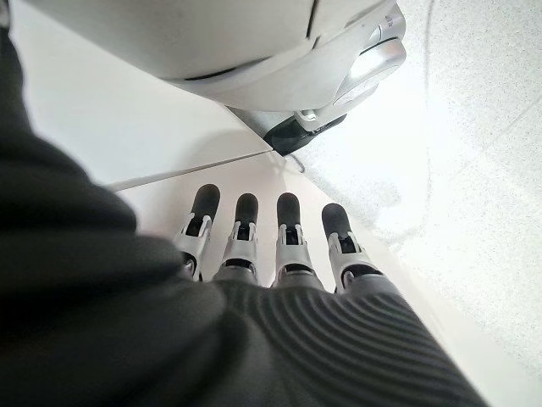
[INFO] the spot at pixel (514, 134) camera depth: 43.3 centimeters.
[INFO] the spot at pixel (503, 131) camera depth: 43.7 centimeters.
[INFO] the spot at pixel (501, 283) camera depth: 48.3 centimeters.
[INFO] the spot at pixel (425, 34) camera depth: 43.7 centimeters.
